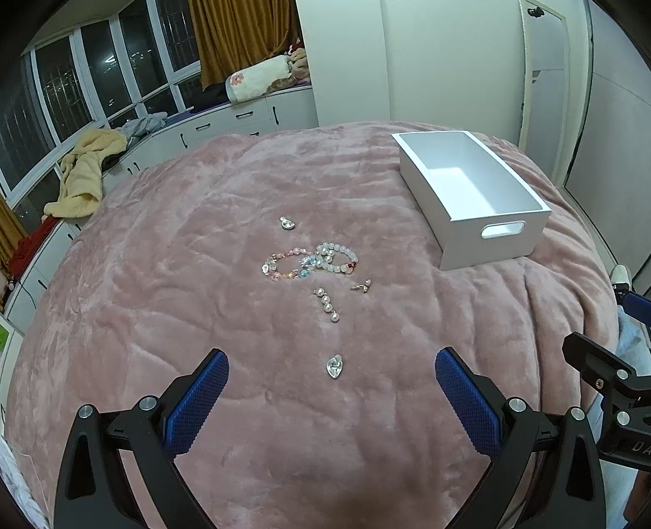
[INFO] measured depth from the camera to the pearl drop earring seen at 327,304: 13.5 in
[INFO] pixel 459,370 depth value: 3.3 in
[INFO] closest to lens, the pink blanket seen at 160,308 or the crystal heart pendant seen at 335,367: the crystal heart pendant
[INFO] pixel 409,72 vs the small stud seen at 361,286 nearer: the small stud seen at 361,286
